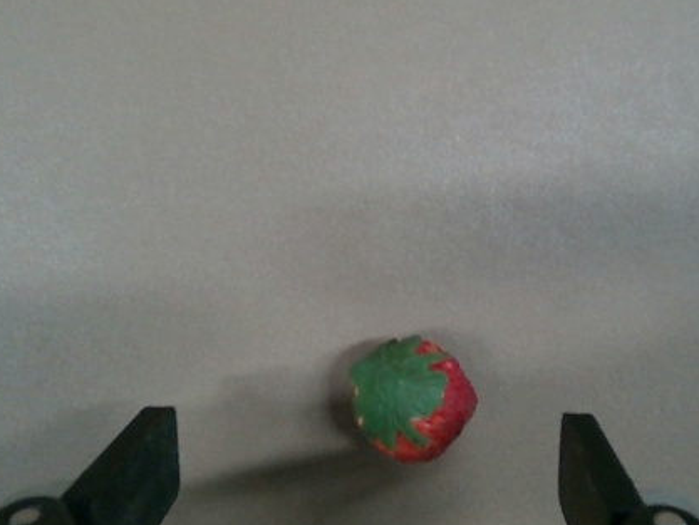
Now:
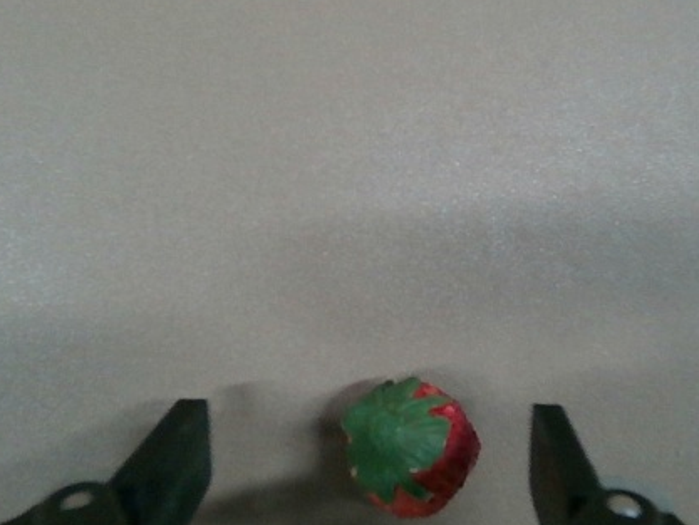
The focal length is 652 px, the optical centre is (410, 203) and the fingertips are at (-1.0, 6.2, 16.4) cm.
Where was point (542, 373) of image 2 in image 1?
[537, 334]
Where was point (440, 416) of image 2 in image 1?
[439, 371]
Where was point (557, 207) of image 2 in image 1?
[552, 179]
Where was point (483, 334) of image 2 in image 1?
[482, 297]
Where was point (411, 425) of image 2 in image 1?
[413, 378]
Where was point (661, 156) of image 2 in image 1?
[653, 131]
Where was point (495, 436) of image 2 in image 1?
[491, 392]
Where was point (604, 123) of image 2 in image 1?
[598, 99]
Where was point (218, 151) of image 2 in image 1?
[234, 126]
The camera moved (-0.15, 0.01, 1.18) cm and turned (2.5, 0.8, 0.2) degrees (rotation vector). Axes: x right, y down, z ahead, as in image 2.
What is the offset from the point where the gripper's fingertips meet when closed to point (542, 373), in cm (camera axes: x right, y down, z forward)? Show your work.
Same point in image 1: (537, 334)
Lens distortion: small
Without the rotation = (537, 334) rotated by (-2.5, -0.8, -0.2) degrees = (529, 363)
Disparity in x = 529 - 542 = -13 px
Pixels from centre = 529 - 410 = 119 px
Depth = (focal length · move right - pixels from centre · move ahead) / disparity = (652 · (-0.15) - 119 · 1.18) / (-13) = (-97.8 - 140.42) / (-13) = -238.22 / (-13) = 18.3 cm
Right of the camera = (x - centre x) · depth / focal length = (542 - 410) · 18.3 / 652 = 3.7 cm
Down from the camera = (y - centre y) · depth / focal length = (373 - 203) · 18.3 / 652 = 4.8 cm
Offset = (right, down, depth) - fingertips = (3.7, 4.8, 18.3) - (-1.0, 6.2, 16.4) = (4.7, -1.4, 1.9) cm
Between the fingers? no
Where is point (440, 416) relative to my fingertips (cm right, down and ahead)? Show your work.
Same point in image 1: (439, 371)
Lens distortion: small, but the point shifts too little to triangulate reliably
Depth by eye ≈ 14.8 cm
Right of the camera = (x - centre x) · depth / focal length = (440 - 410) · 14.8 / 652 = 0.7 cm
Down from the camera = (y - centre y) · depth / focal length = (416 - 203) · 14.8 / 652 = 4.8 cm
Offset = (right, down, depth) - fingertips = (0.7, 4.8, 14.8) - (-1.0, 6.2, 16.4) = (1.7, -1.4, -1.6) cm
Between the fingers? maybe
